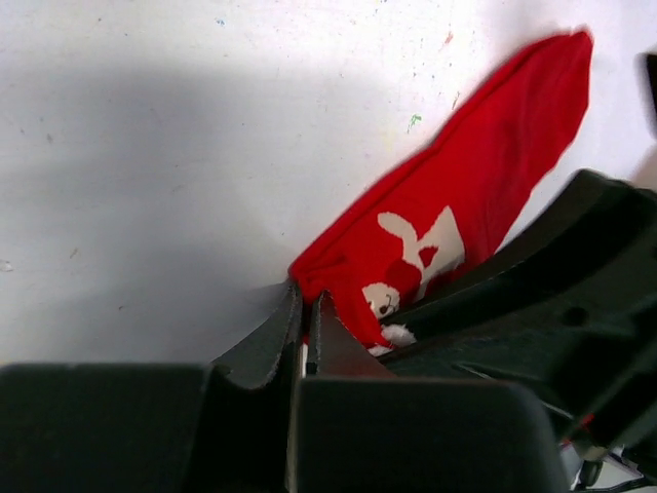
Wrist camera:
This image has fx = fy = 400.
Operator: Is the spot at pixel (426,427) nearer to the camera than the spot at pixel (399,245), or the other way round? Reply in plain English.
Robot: The spot at pixel (426,427) is nearer.
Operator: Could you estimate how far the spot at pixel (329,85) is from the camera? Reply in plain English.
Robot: Depth: 13.9 centimetres.
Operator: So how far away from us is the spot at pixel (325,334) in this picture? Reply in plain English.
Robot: Roughly 9.8 centimetres.
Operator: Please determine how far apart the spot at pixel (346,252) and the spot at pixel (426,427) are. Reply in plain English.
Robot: About 12.6 centimetres, straight-line.
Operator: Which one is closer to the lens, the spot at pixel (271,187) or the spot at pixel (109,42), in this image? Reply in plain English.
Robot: Pretty sure it's the spot at pixel (109,42).
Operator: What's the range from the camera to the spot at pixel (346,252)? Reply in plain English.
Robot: Approximately 15.7 centimetres.
